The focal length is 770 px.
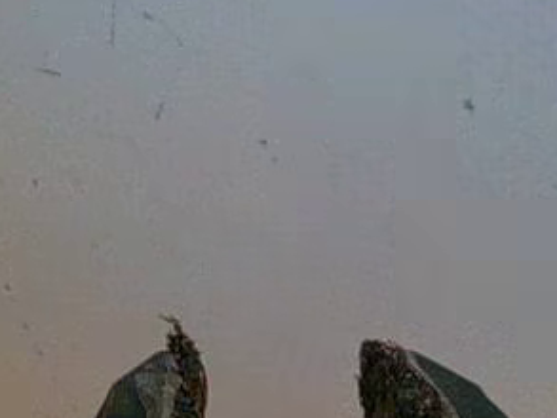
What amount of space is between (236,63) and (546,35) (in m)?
0.066

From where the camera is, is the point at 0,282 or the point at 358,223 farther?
the point at 0,282

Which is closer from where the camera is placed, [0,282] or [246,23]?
[246,23]

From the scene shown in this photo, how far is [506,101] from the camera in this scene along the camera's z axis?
0.490 feet

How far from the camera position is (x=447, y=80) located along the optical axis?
154 mm

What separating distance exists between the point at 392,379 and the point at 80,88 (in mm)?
131

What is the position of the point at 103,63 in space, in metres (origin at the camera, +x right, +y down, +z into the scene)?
(-0.044, -0.036, 0.195)

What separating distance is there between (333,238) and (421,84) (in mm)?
39

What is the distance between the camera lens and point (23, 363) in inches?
9.63

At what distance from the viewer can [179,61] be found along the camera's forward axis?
0.185 metres

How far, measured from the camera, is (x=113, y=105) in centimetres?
19.8

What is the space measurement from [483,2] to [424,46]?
0.044ft

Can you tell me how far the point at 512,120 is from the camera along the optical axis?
0.491 feet

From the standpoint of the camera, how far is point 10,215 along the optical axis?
22.8 centimetres

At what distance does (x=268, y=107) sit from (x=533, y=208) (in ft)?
0.199

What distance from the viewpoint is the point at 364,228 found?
0.561 feet

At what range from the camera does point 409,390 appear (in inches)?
3.76

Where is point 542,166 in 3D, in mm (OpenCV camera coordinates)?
(49, -8, 149)

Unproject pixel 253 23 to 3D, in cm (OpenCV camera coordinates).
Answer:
(-0.6, -4.0, 17.3)

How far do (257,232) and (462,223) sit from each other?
0.162 ft
